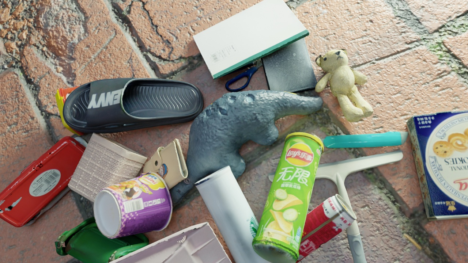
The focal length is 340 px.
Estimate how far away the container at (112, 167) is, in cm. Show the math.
Edge pixels: (120, 144), (91, 201)
Actual size ≈ 12.3 cm
Size in pixels = √((120 − 91)² + (201 − 144)²) = 64 px
Depth = focal length × actual size ÷ size in pixels = 340 × 12.3 ÷ 64 = 65.3 cm
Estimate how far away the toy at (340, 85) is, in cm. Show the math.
Edge pixels: (318, 55), (366, 117)
Actual size ≈ 14.7 cm
Size in pixels = √((366 − 318)² + (117 − 55)²) = 78 px
Depth = focal length × actual size ÷ size in pixels = 340 × 14.7 ÷ 78 = 64.1 cm
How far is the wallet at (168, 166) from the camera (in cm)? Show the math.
Edge pixels: (143, 172), (180, 146)
Actual size ≈ 8.6 cm
Size in pixels = √((180 − 143)² + (172 − 146)²) = 45 px
Depth = focal length × actual size ÷ size in pixels = 340 × 8.6 ÷ 45 = 65.0 cm
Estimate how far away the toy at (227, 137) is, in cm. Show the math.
Edge pixels: (174, 206), (306, 96)
Actual size ≈ 32.4 cm
Size in pixels = √((306 − 174)² + (206 − 96)²) = 172 px
Depth = focal length × actual size ÷ size in pixels = 340 × 32.4 ÷ 172 = 64.0 cm
